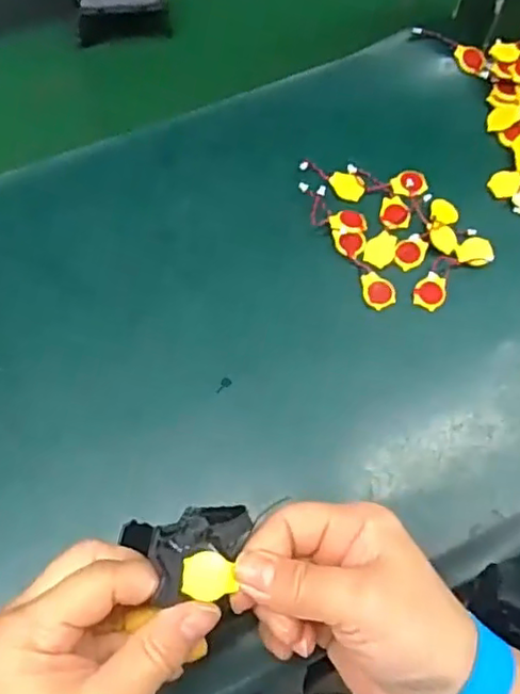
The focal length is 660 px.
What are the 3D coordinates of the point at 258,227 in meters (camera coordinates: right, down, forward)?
(-0.001, -0.079, 0.443)

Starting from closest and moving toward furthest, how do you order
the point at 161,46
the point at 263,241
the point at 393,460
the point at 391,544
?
1. the point at 391,544
2. the point at 393,460
3. the point at 263,241
4. the point at 161,46

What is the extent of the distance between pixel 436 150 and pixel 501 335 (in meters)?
0.142

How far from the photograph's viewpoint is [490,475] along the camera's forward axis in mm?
392

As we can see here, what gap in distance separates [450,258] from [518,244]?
52 mm

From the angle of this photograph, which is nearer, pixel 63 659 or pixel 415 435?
pixel 63 659

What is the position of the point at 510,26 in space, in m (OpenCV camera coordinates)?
(0.184, -0.235, 0.485)

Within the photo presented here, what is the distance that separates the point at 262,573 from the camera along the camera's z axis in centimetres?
28.2

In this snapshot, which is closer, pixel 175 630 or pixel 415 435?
pixel 175 630

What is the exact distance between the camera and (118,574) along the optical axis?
0.894 ft

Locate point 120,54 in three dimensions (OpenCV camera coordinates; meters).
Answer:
(-0.112, -0.235, 0.539)

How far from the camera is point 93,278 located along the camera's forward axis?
42.9cm

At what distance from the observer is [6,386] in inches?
16.02

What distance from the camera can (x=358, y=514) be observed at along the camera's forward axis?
301 mm

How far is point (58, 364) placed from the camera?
0.414 metres

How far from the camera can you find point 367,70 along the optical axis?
0.487m

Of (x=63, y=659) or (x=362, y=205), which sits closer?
(x=63, y=659)

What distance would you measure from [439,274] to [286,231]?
4.11 inches

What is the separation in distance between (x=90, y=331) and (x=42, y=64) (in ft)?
0.819

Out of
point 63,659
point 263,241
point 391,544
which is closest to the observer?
point 63,659

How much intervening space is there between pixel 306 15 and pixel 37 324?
0.360m

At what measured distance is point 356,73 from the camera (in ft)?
1.593

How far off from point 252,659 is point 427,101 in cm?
39.1
